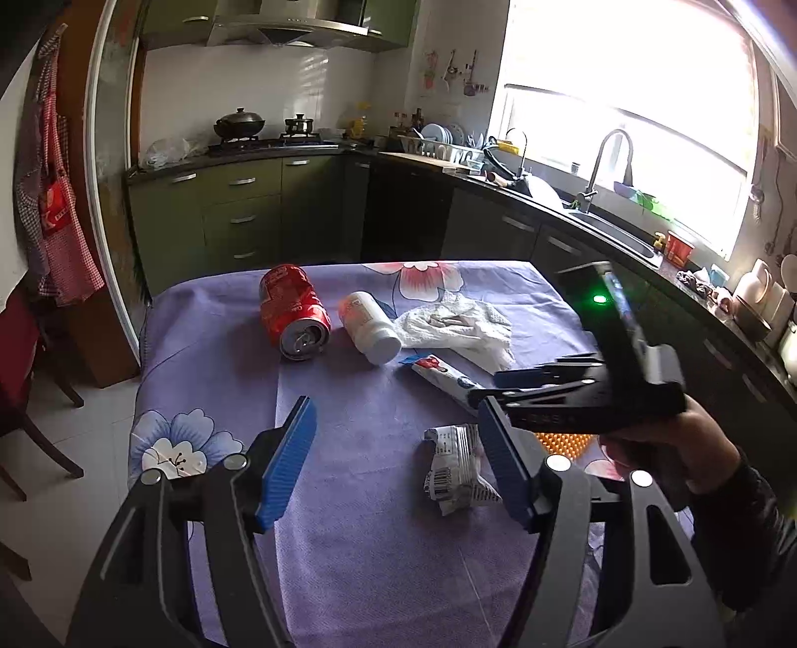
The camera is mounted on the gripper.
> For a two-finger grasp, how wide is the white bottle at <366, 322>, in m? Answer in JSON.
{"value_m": 0.044}
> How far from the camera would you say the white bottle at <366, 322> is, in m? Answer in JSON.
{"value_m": 0.318}
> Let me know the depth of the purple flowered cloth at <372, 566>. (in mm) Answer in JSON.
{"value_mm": 166}
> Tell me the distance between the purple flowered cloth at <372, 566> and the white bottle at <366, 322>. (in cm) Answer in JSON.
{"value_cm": 22.9}
